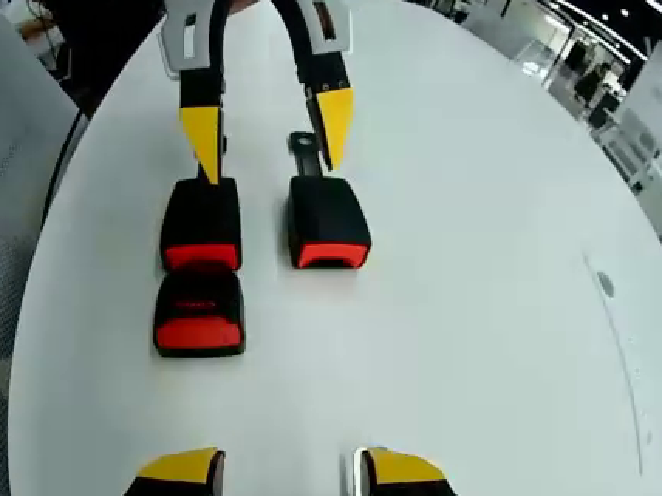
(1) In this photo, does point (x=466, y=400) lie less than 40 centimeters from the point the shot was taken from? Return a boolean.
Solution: true
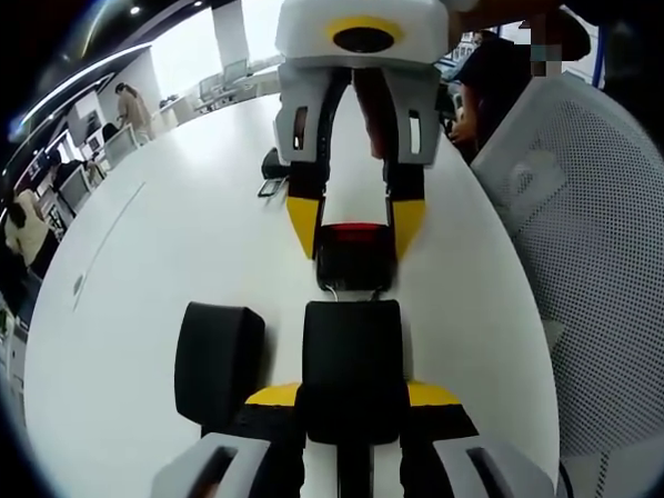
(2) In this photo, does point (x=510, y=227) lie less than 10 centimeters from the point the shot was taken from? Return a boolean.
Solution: false
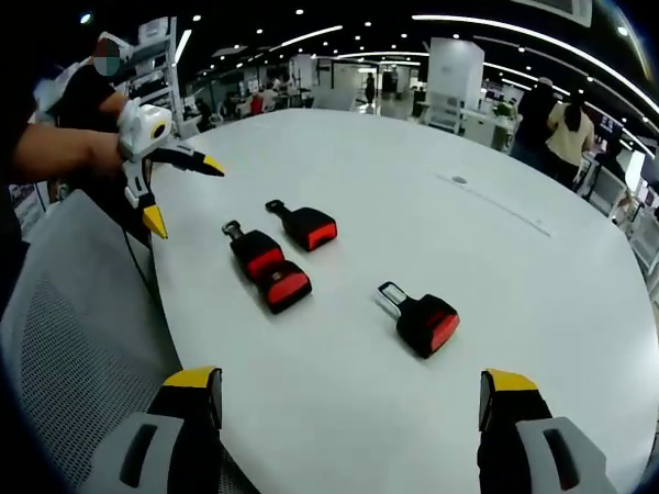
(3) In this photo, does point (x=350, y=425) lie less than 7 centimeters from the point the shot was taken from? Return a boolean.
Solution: false
